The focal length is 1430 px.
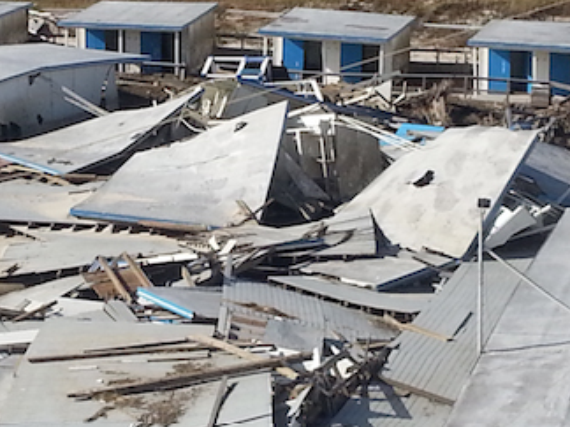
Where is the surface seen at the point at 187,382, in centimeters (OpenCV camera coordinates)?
(-99, 172, 1455)

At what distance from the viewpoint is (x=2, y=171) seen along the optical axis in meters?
25.7

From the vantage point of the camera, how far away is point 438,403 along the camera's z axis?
15.1m

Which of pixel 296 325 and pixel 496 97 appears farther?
pixel 496 97

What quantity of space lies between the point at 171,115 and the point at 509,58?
906cm

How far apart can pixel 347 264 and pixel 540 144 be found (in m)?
6.52

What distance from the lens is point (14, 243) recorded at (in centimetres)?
2163

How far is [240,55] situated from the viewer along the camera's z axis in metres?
36.6

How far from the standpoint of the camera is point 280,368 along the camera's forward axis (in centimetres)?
1499

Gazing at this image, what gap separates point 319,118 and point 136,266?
629 centimetres

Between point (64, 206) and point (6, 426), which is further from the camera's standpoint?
point (64, 206)

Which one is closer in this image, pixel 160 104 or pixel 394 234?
pixel 394 234

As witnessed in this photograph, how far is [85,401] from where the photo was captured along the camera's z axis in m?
14.3

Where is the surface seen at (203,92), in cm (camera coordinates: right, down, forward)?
(-166, -246, 2896)

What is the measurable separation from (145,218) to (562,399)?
10.9m

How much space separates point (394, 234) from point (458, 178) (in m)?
1.42

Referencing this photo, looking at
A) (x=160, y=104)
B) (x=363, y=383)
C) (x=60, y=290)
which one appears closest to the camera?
(x=363, y=383)

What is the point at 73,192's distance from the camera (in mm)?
23757

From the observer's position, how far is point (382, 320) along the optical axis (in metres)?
17.8

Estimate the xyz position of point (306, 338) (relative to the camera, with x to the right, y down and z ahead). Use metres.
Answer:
(0.25, 1.41, 16.18)

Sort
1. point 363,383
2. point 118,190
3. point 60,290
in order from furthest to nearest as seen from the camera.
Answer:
point 118,190 → point 60,290 → point 363,383

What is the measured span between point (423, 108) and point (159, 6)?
9592 mm

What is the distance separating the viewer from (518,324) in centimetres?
1416
